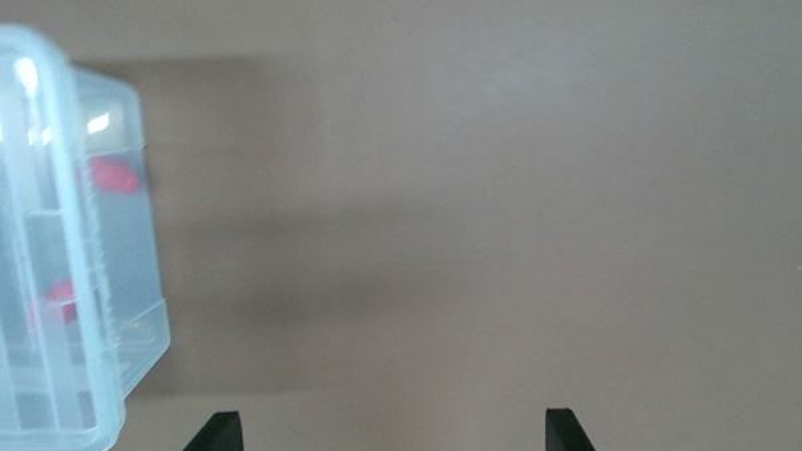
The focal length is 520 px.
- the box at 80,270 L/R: left
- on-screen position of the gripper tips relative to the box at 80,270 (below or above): below
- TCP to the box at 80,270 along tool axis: 11 inches
